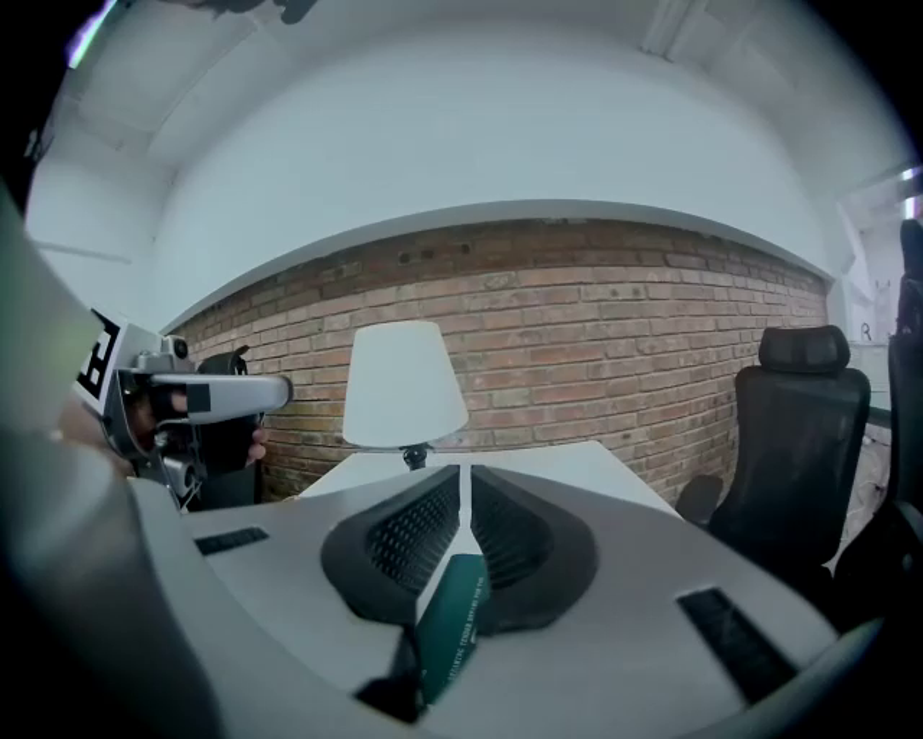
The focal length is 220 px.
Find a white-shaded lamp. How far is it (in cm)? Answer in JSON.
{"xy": [405, 401], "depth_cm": 28.3}
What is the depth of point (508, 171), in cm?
44.9
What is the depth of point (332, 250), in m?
0.584
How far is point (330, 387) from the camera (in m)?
0.680
